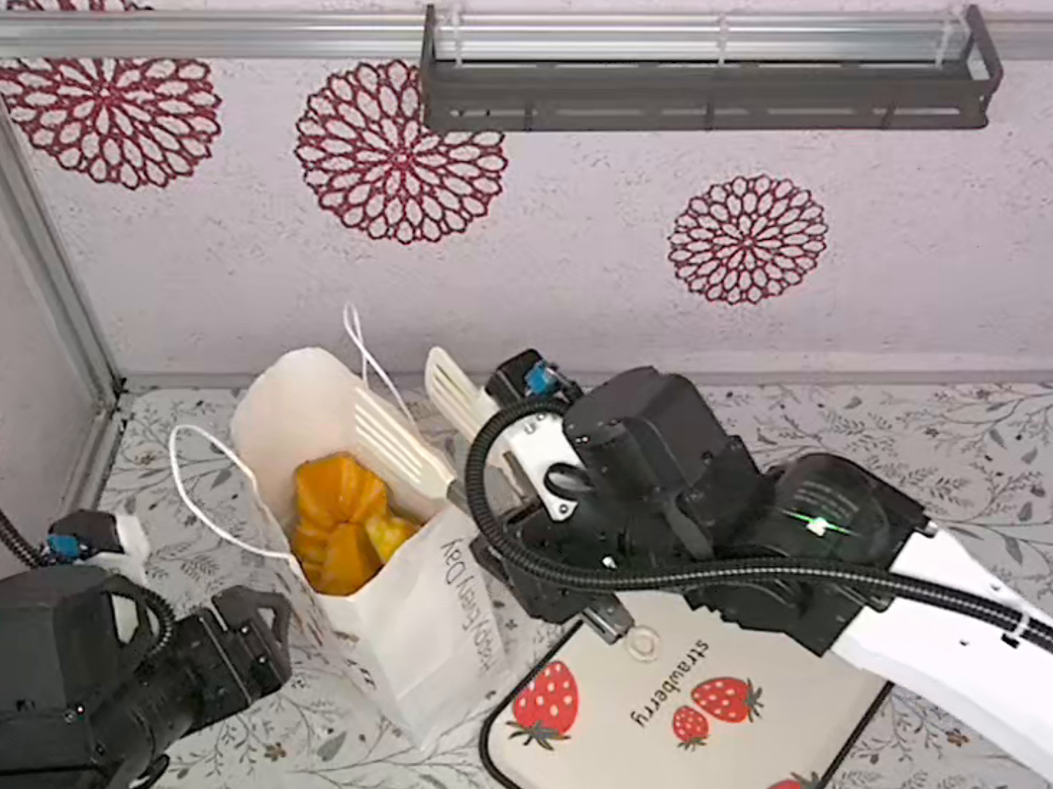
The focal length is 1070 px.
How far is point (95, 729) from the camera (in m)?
0.55
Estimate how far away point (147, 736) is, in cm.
57.5
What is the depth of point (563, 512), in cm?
61.3
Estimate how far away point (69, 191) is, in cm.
108.2
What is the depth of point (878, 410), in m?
1.22
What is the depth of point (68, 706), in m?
0.51
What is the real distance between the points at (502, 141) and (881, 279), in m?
0.45
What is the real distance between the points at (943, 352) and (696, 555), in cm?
88.8
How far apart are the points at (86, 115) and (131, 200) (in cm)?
9.7
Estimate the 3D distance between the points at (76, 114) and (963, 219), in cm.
89.6
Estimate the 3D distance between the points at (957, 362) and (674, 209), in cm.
41.5
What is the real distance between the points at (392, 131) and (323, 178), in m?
0.09
